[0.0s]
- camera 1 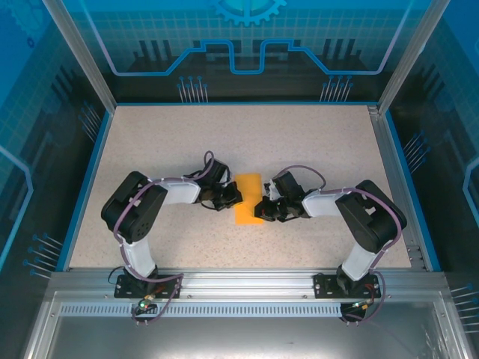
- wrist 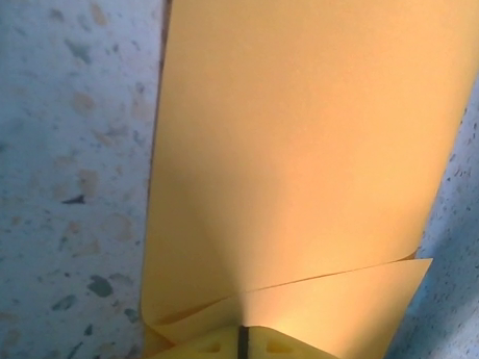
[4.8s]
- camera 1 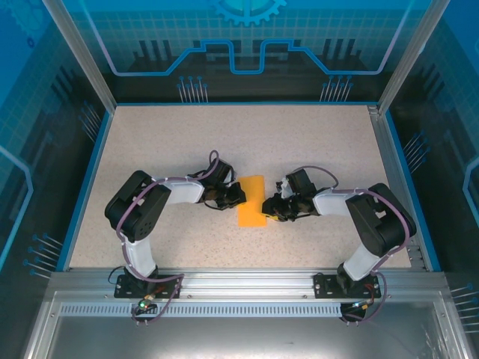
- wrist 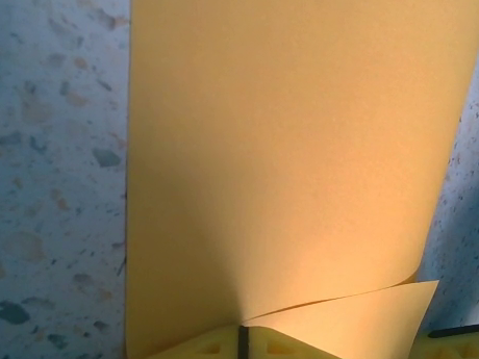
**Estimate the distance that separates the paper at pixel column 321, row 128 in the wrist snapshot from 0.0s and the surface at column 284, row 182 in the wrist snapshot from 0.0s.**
The surface at column 284, row 182 in the wrist snapshot from 0.0s lies at a distance from the paper at pixel column 321, row 128 in the wrist snapshot from 0.0s of about 1.4 cm.

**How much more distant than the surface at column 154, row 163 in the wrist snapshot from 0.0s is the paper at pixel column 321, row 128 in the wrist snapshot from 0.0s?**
Along the optical axis, the paper at pixel column 321, row 128 in the wrist snapshot from 0.0s is offset behind the surface at column 154, row 163 in the wrist snapshot from 0.0s by 2.4 cm.

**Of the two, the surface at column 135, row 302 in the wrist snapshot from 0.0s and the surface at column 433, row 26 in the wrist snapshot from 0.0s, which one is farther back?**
Looking at the surface at column 135, row 302 in the wrist snapshot from 0.0s and the surface at column 433, row 26 in the wrist snapshot from 0.0s, the one further back is the surface at column 433, row 26 in the wrist snapshot from 0.0s.

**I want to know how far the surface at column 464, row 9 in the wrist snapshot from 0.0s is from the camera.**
The surface at column 464, row 9 in the wrist snapshot from 0.0s appears at a camera distance of 11.1 cm.

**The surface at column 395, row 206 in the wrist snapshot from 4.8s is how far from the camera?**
The camera sees the surface at column 395, row 206 in the wrist snapshot from 4.8s at a depth of 12.2 cm.

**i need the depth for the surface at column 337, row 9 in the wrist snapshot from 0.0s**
The surface at column 337, row 9 in the wrist snapshot from 0.0s is at a depth of 8.1 cm.

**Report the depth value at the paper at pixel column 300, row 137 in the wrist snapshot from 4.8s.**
The paper at pixel column 300, row 137 in the wrist snapshot from 4.8s sits 8.8 cm from the camera.

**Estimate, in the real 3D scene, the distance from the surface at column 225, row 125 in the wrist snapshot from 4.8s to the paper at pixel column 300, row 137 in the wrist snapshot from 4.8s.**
The real-world distance between the surface at column 225, row 125 in the wrist snapshot from 4.8s and the paper at pixel column 300, row 137 in the wrist snapshot from 4.8s is approximately 2.1 cm.

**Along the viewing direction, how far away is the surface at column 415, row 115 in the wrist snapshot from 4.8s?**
The surface at column 415, row 115 in the wrist snapshot from 4.8s sits 11.4 cm from the camera.

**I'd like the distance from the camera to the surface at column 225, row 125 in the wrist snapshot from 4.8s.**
Looking through the camera, the surface at column 225, row 125 in the wrist snapshot from 4.8s is about 7.4 cm away.

